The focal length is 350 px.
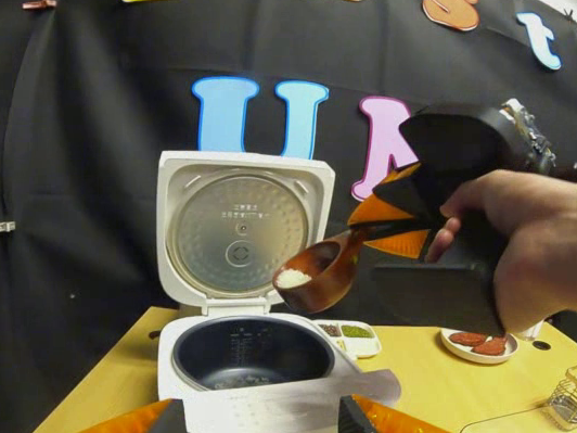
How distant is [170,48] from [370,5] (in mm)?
559

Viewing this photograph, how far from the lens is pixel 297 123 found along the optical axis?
0.82 m

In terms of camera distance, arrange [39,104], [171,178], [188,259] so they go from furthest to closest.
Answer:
[39,104], [188,259], [171,178]

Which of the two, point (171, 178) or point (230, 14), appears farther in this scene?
point (230, 14)

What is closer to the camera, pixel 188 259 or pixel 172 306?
pixel 188 259

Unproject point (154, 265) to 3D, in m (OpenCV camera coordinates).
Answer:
(-0.348, 0.141, 0.843)

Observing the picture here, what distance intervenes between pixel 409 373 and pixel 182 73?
36.49 inches

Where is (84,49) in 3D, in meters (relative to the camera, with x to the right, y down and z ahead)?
(-0.532, -0.536, 0.717)

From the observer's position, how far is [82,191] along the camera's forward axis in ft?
2.58

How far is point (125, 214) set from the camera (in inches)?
31.99

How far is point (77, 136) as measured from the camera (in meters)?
0.76

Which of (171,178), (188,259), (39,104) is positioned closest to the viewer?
(171,178)

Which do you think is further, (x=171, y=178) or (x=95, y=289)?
(x=95, y=289)

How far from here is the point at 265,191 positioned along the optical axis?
1.513 feet

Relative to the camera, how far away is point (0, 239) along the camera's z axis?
68.0 cm

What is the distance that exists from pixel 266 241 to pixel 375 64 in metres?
0.65

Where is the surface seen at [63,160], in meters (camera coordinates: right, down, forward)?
(-0.582, -0.184, 0.761)

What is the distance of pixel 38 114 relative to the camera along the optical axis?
28.46 inches

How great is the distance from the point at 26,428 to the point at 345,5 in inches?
66.28

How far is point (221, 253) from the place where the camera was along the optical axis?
0.48 m

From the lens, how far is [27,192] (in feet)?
2.42

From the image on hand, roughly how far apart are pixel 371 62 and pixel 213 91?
0.42 m

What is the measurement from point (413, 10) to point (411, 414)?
1.10 meters
